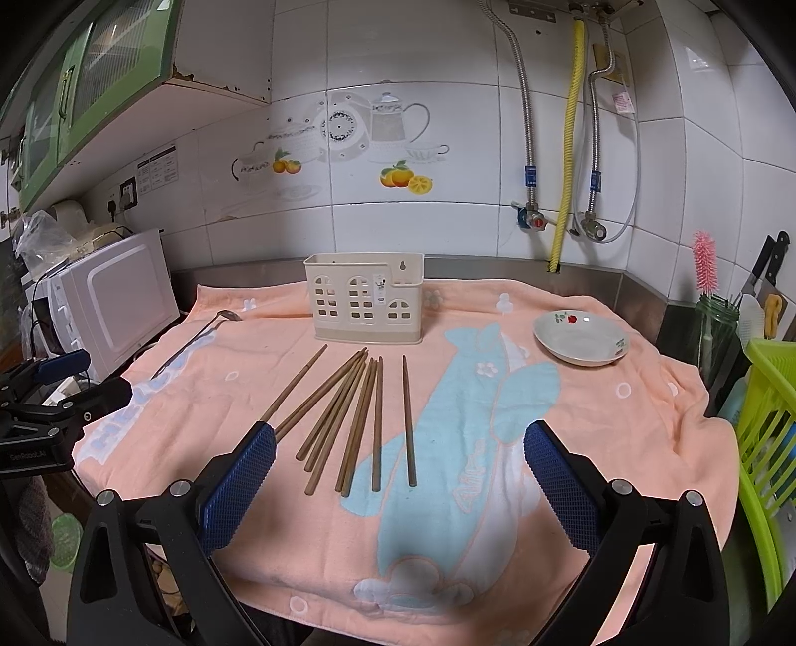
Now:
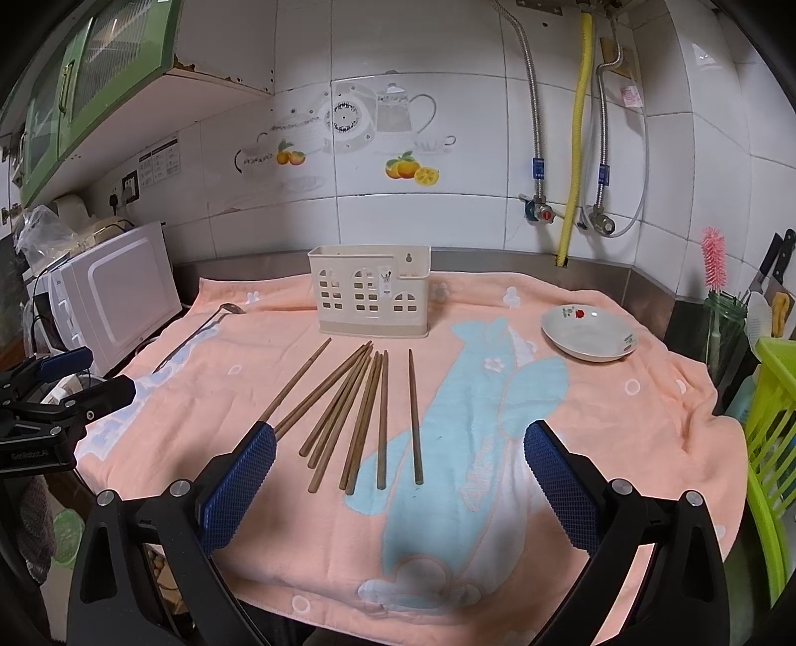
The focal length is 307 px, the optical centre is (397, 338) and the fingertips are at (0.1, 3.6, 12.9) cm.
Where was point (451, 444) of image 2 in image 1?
[444, 447]
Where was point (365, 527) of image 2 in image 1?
[361, 529]
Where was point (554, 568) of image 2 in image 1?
[547, 568]
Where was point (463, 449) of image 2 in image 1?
[456, 452]
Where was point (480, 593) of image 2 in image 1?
[473, 592]
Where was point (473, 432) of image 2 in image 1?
[465, 435]
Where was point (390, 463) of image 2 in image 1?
[384, 466]
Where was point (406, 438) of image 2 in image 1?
[400, 442]
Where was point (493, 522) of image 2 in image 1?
[484, 523]
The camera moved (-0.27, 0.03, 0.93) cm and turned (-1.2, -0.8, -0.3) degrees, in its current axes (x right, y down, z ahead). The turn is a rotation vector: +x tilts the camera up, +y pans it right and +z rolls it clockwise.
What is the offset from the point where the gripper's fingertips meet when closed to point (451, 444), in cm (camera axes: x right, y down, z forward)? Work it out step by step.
Match in image 1: (444, 447)
Lens distortion: small
Without the rotation = (444, 447) rotated by (1.2, 0.8, 0.3) degrees = (447, 440)
Parallax in x = 447 − 451 = -4 px, too small to triangulate
Estimated depth ≈ 31.6 cm
Right of the camera ≈ 5.9 cm
Down from the camera ≈ 11.6 cm
Offset = (right, down, depth) − fingertips = (5.9, 11.6, 31.6) − (0.1, 3.6, 12.9) = (5.8, 8.0, 18.7) cm
Between the fingers? no
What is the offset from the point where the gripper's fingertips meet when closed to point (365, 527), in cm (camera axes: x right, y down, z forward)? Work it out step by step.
Match in image 1: (361, 529)
Lens distortion: too large to triangulate
Estimated depth ≈ 23.5 cm
Right of the camera ≈ -2.8 cm
Down from the camera ≈ 17.0 cm
Offset = (right, down, depth) − fingertips = (-2.8, 17.0, 23.5) − (0.1, 3.6, 12.9) = (-2.9, 13.4, 10.6) cm
Between the fingers? no
